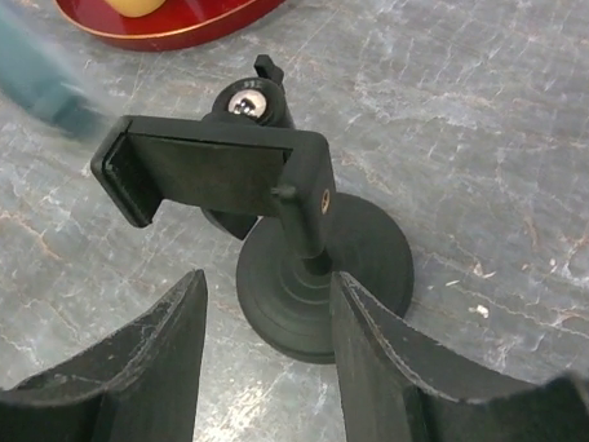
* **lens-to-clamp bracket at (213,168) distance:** 157 millimeters
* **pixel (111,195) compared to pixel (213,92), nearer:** pixel (111,195)
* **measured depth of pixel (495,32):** 386 millimeters
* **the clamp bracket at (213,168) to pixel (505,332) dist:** 213 millimeters
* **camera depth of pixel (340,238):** 320 millimeters
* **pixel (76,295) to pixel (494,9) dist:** 384 millimeters
